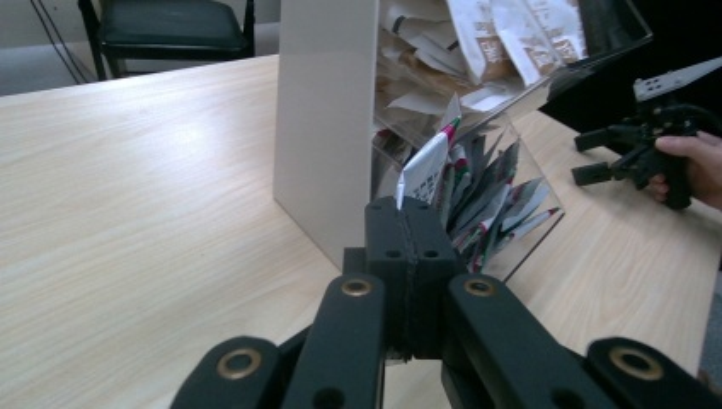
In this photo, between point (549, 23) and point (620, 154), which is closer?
point (549, 23)

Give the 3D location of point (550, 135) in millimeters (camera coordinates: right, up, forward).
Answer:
(282, 103, 548)

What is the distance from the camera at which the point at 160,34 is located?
1.009 meters

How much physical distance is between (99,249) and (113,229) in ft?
0.065

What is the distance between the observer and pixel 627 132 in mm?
475

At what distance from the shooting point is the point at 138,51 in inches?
39.07

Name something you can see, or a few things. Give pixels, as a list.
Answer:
- sachet (423, 167)

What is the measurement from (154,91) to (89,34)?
35.58 inches

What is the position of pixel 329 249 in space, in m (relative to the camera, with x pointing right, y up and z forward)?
(-0.025, -0.035, 0.293)

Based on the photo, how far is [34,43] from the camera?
144.0 cm

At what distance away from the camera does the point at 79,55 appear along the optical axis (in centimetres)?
149.0

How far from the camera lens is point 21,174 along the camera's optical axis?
293mm

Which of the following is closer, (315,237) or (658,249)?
(315,237)

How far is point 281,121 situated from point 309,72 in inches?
2.22

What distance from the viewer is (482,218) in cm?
21.8

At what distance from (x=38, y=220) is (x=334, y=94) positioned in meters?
0.238

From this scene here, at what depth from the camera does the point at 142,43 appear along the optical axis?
985mm

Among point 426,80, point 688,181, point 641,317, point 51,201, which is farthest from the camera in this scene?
point 688,181
